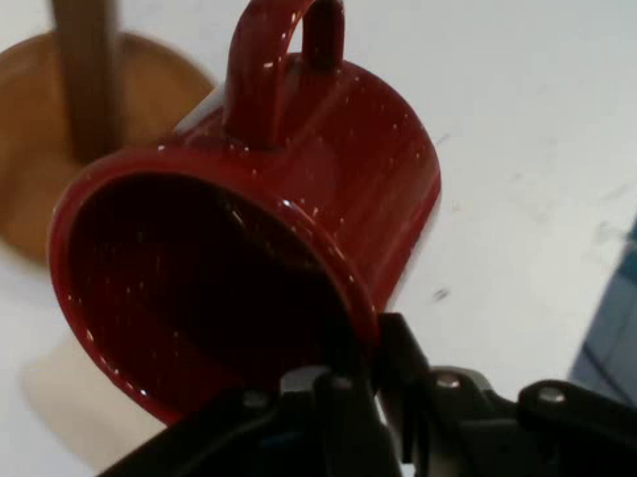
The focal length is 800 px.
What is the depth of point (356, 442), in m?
0.114
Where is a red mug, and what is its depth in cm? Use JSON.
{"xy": [207, 248], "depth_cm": 24.6}
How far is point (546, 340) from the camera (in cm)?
39.6
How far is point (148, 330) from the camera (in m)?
0.225
